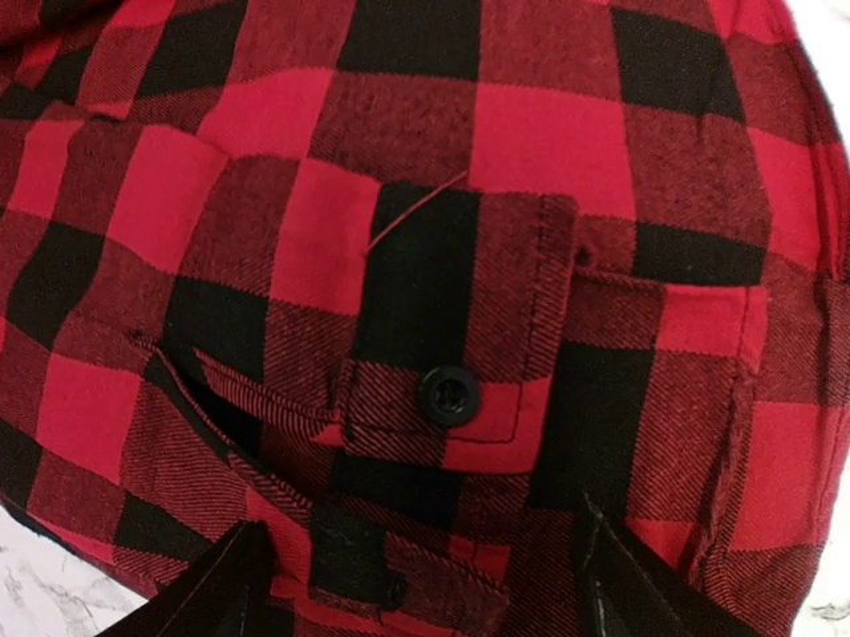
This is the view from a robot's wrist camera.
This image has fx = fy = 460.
Operator: Is the closest approach of the TCP's axis to the plaid cloth near (279, 209) within 1.4 inches?
Robot: no
Operator: How far ahead of the fingertips, along the approach axis, is the plaid cloth near (279, 209) (inches)? Digits only.
Robot: 1.6
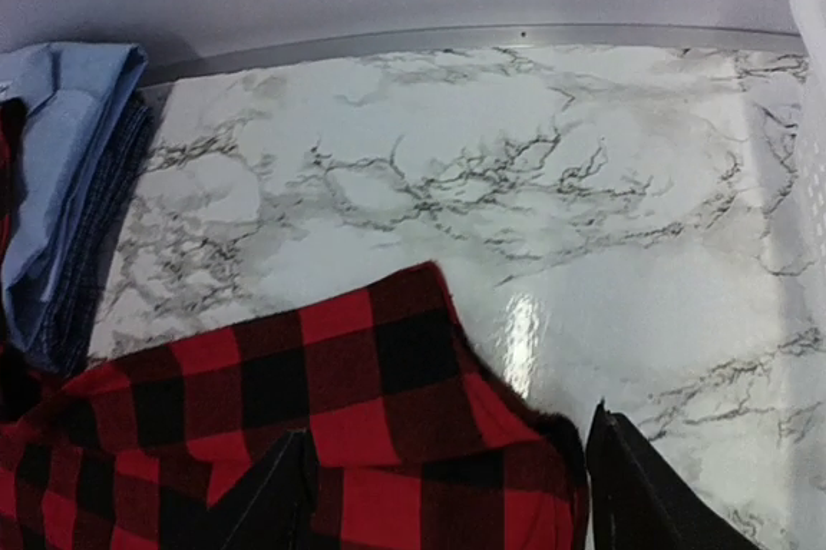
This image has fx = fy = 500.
Operator: How far ahead of the fingertips, along the approach axis, is the plaid cloth near (66, 324) (inches)? Digits only.
Robot: 5.6
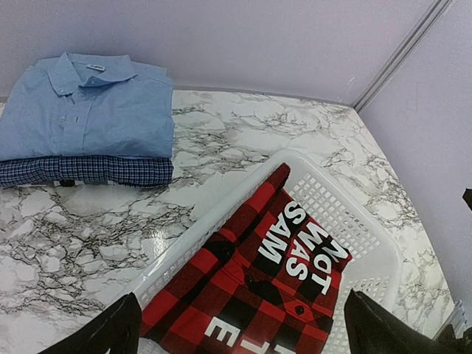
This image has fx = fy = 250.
Operator: How far ahead of the fingertips, along the approach axis, is the cloth near (69, 108) (inches)? Digits only.
Robot: 9.1
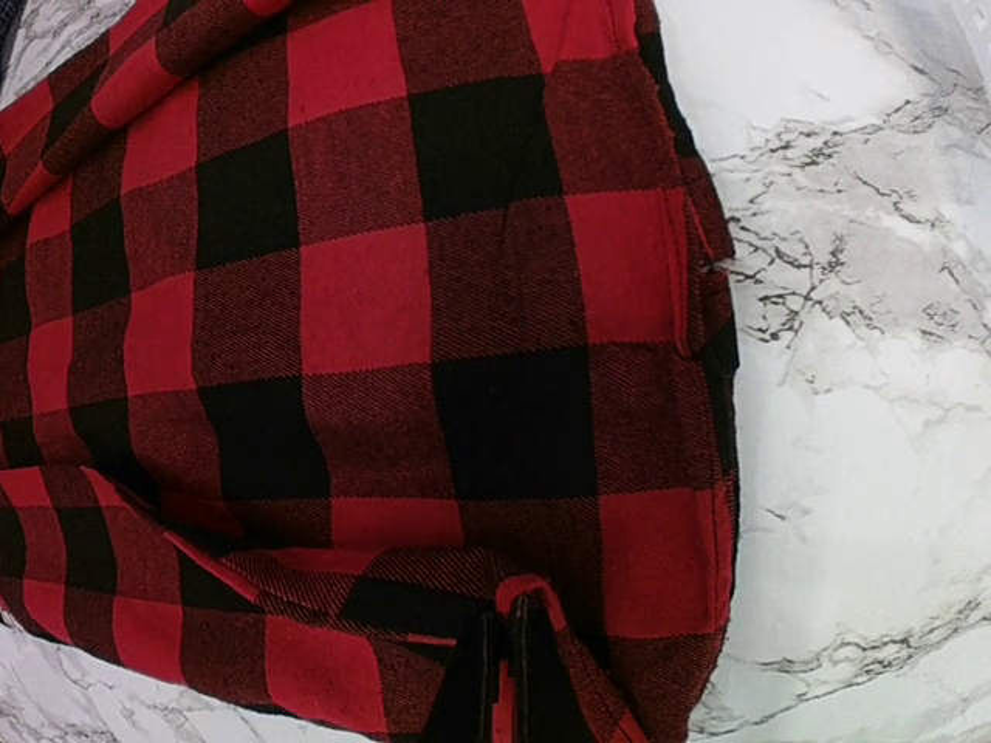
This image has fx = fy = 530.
Operator: How far ahead of the fingertips, along the approach axis, is the plaid cloth near (369, 356) (inches)? Digits only.
Robot: 2.7
